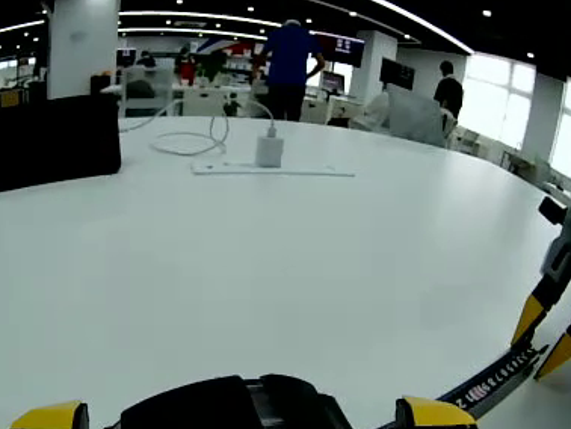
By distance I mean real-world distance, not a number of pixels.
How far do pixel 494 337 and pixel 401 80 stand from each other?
4.520m

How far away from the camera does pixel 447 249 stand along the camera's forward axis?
0.372 m

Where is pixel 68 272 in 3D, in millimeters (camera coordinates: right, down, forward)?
(-178, 45, 220)

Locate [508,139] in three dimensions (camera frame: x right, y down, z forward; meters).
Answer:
(3.777, -1.353, 4.407)

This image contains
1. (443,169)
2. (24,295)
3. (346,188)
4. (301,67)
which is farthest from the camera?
(301,67)

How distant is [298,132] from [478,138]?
5.056 m

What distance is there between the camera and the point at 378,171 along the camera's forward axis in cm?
67.0

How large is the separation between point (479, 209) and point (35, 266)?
0.724 m

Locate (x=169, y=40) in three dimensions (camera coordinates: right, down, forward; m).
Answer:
(-2.164, -3.505, 5.411)

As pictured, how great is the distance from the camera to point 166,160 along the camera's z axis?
51.7 centimetres

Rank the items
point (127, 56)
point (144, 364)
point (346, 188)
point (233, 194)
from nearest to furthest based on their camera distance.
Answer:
point (144, 364) < point (233, 194) < point (346, 188) < point (127, 56)

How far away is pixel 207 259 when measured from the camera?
0.274 metres

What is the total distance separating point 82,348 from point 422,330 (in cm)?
24.8

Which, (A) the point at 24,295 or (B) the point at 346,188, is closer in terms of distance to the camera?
(A) the point at 24,295

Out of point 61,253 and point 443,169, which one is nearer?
point 61,253

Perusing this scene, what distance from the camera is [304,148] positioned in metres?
0.733

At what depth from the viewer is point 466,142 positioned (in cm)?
441.9

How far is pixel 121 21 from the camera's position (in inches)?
192.55

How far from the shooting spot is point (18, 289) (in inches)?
7.33

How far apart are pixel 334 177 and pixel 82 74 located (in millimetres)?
5785

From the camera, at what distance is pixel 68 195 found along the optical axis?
1.146 ft

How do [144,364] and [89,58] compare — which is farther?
[89,58]

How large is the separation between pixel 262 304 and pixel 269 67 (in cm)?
324.8
